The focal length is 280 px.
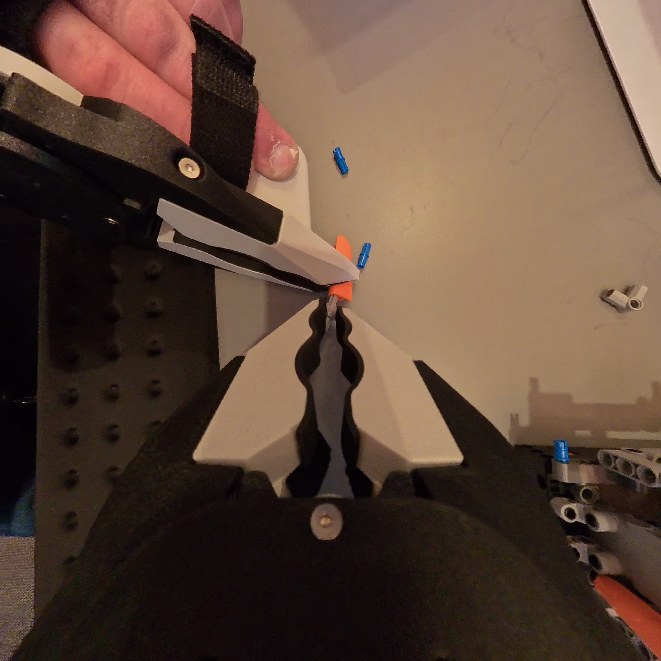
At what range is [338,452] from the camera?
161 mm

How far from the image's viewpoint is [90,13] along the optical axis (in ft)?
0.262

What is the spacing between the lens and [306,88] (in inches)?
7.39

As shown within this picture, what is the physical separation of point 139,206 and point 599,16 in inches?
11.78

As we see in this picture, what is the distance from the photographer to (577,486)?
0.408 ft

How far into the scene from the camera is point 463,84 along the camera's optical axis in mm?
182

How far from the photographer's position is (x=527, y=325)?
16.3 centimetres

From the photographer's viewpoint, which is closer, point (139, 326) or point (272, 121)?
point (272, 121)

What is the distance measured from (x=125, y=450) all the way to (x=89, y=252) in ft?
0.372

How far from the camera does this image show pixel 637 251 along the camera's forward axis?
16.4 centimetres

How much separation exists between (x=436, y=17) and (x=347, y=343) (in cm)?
24.3

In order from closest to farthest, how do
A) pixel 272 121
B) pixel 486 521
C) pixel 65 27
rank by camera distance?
pixel 486 521
pixel 65 27
pixel 272 121

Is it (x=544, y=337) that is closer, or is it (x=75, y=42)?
(x=75, y=42)

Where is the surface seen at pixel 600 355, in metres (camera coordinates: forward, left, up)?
(0.159, -0.155, -0.014)

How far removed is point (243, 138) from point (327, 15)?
179 millimetres

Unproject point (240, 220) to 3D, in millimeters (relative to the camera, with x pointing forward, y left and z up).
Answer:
(96, 31, 38)

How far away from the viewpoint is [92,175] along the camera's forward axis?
81mm

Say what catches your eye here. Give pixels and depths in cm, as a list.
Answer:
- beige table (465, 214): 17.3 cm
- grey connector (624, 298): 15.5 cm
